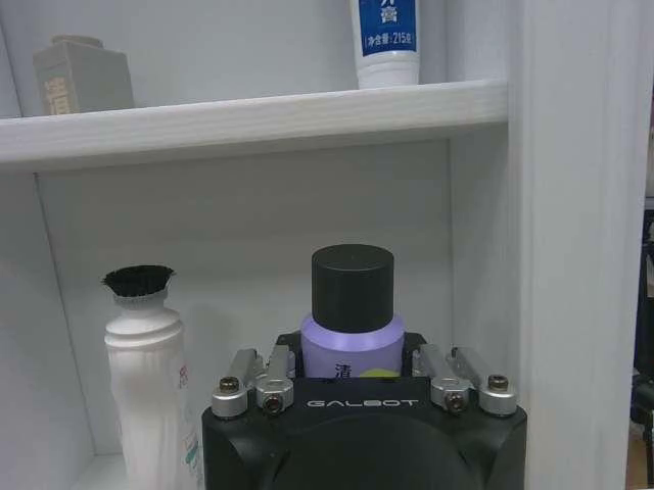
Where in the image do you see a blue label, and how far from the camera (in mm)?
[387,42], 195 mm

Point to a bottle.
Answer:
(353,331)

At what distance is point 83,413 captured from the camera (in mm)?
272

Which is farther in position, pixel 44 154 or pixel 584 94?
pixel 44 154

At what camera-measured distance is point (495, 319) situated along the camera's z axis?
0.187m

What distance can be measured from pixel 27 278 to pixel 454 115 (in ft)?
0.832

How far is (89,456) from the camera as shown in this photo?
0.899 ft

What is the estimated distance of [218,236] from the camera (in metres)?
0.256

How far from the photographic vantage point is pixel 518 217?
152mm

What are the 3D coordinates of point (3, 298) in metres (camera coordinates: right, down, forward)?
(-0.181, 0.028, 0.220)

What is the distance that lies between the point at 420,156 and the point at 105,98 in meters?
0.178

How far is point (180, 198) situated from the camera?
0.251m

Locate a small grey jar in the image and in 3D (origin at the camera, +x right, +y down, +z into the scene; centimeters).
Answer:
[83, 75], at (-12.0, -8.5, 19.3)

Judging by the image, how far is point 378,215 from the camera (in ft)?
0.838

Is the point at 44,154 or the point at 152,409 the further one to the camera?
the point at 152,409

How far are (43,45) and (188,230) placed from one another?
133 mm

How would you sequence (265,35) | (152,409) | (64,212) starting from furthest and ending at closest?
(64,212)
(265,35)
(152,409)

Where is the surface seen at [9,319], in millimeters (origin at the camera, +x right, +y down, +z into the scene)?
(-180, 40, 223)

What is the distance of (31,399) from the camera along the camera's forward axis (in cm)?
23.2

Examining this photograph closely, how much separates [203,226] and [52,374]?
0.439ft

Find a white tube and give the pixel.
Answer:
[146, 379]
